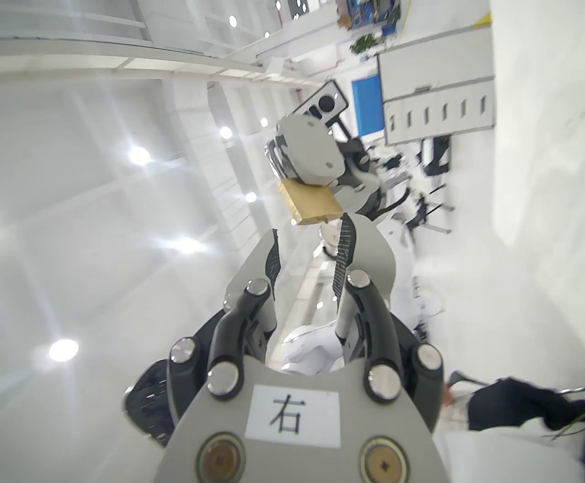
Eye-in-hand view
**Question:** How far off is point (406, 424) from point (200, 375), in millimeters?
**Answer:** Approximately 67mm

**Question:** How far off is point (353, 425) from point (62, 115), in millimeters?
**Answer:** Approximately 4506mm

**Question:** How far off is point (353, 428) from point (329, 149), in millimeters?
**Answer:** Approximately 209mm

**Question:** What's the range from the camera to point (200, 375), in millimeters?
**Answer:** Approximately 75mm

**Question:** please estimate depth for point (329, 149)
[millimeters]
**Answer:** Approximately 217mm

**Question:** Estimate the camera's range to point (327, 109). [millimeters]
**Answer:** Approximately 257mm

